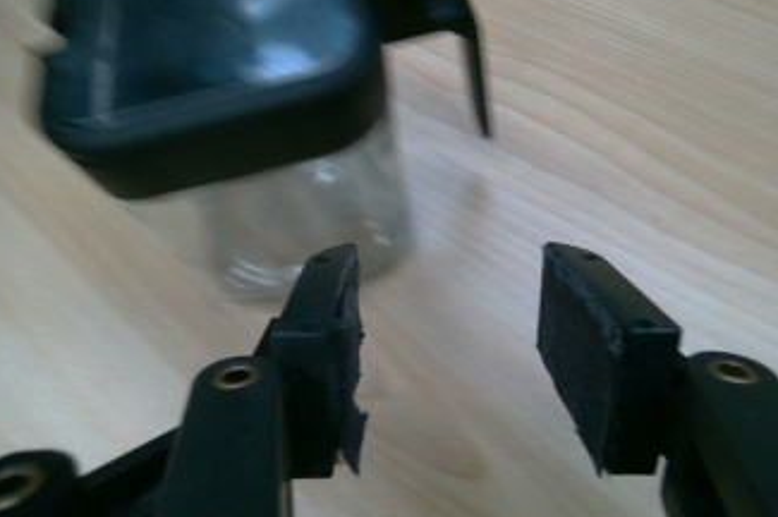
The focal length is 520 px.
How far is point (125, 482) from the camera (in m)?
0.062
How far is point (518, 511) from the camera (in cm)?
14.1
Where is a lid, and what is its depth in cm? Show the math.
Location: (214, 80)
Edges: (46, 80), (384, 80)
Span in the image = 384 - 46 = 338 px
Physical span ≈ 6.4 cm
Distance from the camera = focal length × physical span / span in the image = 520 × 6.4 / 338 = 9.8 cm
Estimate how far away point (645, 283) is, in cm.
16.7
